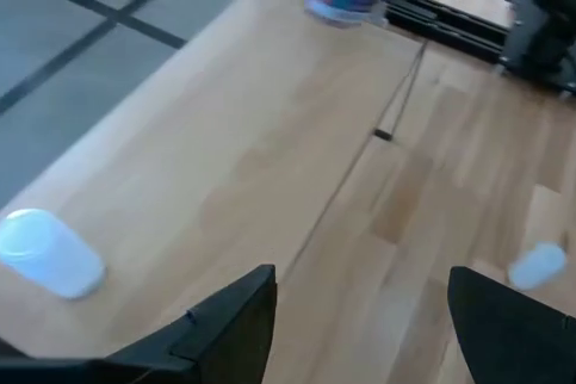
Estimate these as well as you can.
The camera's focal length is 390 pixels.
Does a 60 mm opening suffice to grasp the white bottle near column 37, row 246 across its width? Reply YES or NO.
YES
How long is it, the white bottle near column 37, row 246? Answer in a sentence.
The overall length of the white bottle near column 37, row 246 works out to 64 mm.
